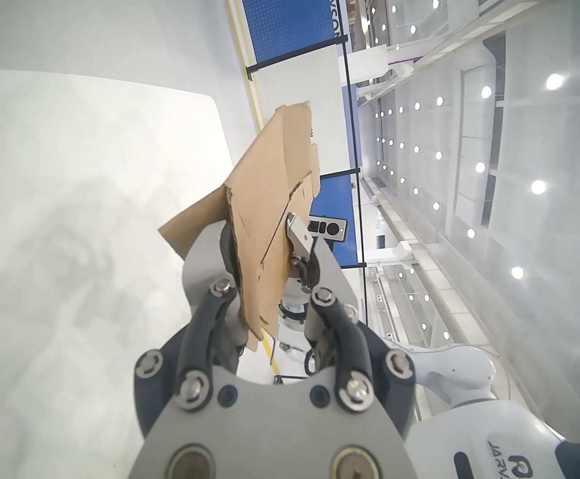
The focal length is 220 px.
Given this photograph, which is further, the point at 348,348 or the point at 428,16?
the point at 428,16

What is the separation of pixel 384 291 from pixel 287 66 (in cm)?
527.8

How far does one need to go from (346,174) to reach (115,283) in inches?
116.85

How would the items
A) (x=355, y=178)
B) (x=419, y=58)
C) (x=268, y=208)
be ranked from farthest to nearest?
(x=419, y=58), (x=355, y=178), (x=268, y=208)

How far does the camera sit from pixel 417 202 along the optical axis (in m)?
5.487

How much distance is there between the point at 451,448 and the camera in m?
0.325

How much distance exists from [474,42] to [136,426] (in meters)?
5.781

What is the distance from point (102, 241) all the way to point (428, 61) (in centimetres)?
593.0

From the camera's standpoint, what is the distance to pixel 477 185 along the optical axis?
12.478 ft

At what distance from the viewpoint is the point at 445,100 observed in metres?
4.106

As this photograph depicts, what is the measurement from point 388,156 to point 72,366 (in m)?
7.387

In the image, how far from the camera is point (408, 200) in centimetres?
579.9

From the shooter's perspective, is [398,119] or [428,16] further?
[398,119]

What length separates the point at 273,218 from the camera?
0.165m

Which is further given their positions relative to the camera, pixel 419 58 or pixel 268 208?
pixel 419 58

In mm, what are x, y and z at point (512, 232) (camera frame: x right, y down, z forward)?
(3793, -168, 3236)

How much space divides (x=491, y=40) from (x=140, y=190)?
17.391 ft

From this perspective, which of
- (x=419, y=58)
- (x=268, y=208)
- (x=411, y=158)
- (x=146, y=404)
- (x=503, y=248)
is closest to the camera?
(x=146, y=404)

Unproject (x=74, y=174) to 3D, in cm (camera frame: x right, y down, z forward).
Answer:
(-22.6, -7.7, 23.0)

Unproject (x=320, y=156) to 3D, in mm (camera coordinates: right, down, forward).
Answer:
(564, -1128, 2813)

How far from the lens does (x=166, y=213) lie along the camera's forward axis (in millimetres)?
366

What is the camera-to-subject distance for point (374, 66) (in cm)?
367.7

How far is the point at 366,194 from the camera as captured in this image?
5970mm
